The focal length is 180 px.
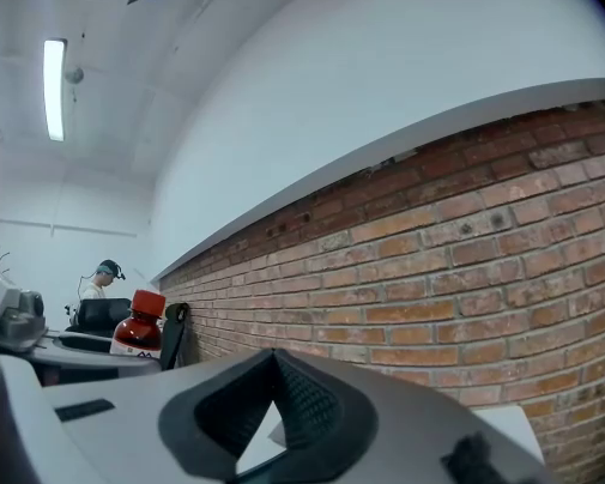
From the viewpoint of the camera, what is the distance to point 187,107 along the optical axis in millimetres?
1533

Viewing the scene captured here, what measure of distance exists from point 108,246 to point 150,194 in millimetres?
1087

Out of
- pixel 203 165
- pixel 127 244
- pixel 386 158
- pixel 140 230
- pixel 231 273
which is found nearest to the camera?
pixel 386 158

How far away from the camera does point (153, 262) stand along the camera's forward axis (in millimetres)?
1761

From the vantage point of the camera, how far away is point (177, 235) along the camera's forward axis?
1188 millimetres

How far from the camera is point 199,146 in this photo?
1.162 metres

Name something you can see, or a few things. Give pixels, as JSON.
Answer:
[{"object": "bottle", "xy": [140, 322]}]

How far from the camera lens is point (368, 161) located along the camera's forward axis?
0.477 m

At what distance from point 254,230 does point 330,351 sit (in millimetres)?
606

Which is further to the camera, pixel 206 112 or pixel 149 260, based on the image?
pixel 149 260

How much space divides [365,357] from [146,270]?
291.8cm

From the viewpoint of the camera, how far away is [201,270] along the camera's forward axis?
3.814 feet

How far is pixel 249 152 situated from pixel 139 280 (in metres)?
2.574

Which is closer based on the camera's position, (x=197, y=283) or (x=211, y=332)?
(x=211, y=332)

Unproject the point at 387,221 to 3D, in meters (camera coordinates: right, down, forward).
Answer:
(0.239, -0.061, 0.499)

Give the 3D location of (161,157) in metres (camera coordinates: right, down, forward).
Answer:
(-1.990, -1.298, 2.059)

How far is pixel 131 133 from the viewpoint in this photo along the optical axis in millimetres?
1547

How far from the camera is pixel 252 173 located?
67.5cm
